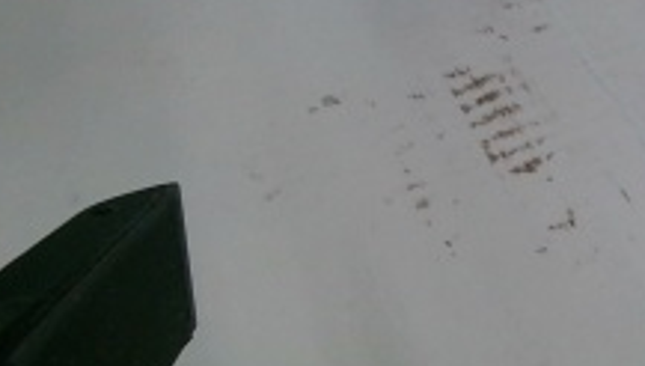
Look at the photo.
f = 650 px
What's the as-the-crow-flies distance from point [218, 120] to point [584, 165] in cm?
17.9 cm or so.

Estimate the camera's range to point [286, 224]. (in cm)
29.3 cm or so.

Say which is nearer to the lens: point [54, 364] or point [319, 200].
That's point [54, 364].

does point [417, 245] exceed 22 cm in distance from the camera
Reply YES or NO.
YES

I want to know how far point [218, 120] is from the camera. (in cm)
Close to 32.8 cm.

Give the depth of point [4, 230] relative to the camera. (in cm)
That's 30.5 cm.

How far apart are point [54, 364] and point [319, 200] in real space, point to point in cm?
Estimated: 23.0 cm.

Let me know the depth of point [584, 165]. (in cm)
I'd say 29.3 cm.

